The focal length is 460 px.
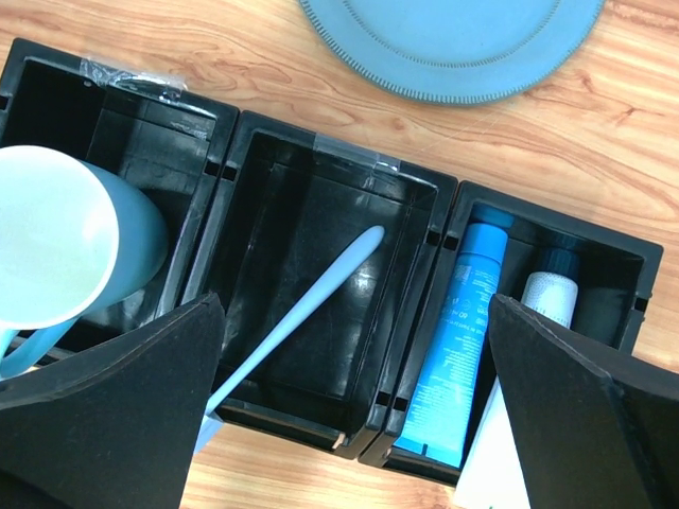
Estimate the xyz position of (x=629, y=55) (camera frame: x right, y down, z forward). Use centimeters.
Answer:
(21.0, -14.4, 31.8)

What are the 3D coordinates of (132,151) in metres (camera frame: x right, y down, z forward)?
(-0.140, -0.070, 0.311)

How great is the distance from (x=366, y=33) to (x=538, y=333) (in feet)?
0.879

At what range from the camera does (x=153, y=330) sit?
0.305ft

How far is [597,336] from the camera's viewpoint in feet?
0.873

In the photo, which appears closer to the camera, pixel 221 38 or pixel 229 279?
pixel 229 279

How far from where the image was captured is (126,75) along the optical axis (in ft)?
0.775

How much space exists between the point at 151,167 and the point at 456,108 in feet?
0.703

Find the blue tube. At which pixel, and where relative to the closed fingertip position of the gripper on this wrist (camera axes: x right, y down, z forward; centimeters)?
(459,339), offset (3.4, 0.7, -2.2)

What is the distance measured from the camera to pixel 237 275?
0.303m

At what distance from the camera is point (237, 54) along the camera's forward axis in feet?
1.035

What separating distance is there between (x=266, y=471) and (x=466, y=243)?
0.207 meters

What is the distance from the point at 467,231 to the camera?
0.968 ft

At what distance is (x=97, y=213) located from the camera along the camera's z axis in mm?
214

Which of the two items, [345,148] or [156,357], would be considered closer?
[156,357]

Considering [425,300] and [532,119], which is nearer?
[425,300]

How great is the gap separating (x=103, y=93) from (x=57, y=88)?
0.025m

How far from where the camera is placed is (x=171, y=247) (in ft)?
1.002

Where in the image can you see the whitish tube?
(546, 302)
